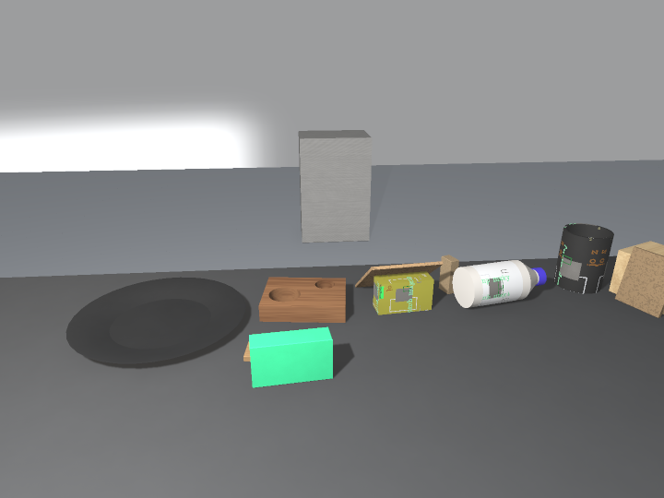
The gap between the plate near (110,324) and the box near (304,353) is 2.8 inches.
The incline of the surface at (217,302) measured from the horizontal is 16°.
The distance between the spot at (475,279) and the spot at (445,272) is 3.1 inches.
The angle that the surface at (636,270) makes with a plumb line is 11°.
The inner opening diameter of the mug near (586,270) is 2.7 inches.
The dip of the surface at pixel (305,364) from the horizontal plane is 90°.
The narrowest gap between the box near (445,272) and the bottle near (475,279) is 0.3 inches.
